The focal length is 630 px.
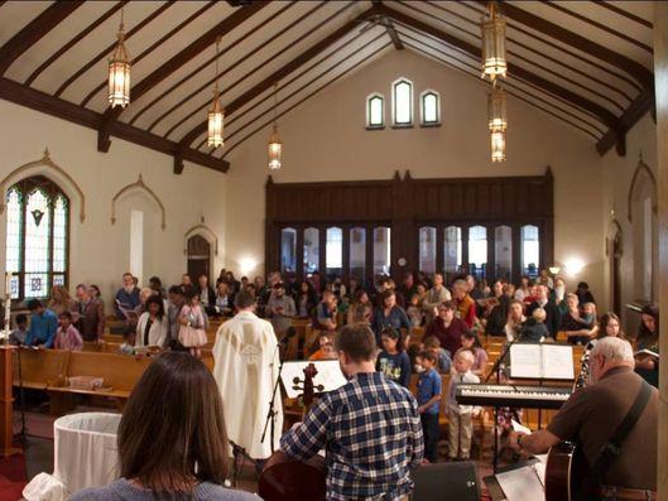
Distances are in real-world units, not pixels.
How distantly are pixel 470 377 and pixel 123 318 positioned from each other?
27.6 feet

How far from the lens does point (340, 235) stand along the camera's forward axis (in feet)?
63.0

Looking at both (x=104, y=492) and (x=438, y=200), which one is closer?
(x=104, y=492)

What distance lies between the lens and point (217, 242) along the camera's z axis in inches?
758

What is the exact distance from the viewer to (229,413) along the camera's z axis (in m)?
6.22

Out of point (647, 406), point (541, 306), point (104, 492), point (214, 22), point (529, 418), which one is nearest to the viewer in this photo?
point (104, 492)

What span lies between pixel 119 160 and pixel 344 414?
42.7 feet

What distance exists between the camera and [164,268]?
53.1ft

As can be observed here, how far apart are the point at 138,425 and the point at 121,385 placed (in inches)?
280

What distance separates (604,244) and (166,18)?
1240 cm

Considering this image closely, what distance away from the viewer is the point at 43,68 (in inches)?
451

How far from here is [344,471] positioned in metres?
2.84

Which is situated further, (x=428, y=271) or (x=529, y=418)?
(x=428, y=271)

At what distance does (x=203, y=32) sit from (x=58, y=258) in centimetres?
555

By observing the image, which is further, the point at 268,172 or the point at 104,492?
the point at 268,172

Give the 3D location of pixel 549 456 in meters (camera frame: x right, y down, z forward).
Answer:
(1.19, 1.14, 3.49)

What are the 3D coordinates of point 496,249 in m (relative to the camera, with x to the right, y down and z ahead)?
(4.65, -0.04, 18.03)

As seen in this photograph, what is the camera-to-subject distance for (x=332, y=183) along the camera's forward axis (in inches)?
748

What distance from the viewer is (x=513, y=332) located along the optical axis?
8.64 meters

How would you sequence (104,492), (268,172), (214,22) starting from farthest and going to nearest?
1. (268,172)
2. (214,22)
3. (104,492)

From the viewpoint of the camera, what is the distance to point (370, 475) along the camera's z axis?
2.81m

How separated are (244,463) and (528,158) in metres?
13.7

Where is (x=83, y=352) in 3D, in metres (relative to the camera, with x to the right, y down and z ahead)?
(-3.33, 1.36, 8.28)
